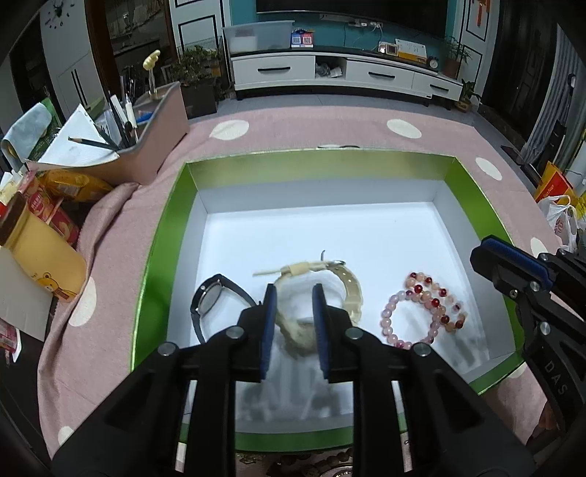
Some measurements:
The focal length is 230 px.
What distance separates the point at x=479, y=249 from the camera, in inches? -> 3.9 inches
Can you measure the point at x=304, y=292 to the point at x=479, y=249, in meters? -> 0.137 meters
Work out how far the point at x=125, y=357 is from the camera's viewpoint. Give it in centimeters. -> 14.1 centimeters
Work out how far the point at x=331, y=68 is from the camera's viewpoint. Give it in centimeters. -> 139.3 centimeters
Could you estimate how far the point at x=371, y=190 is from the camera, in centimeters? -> 22.3 centimeters
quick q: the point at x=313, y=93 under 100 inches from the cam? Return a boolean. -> True
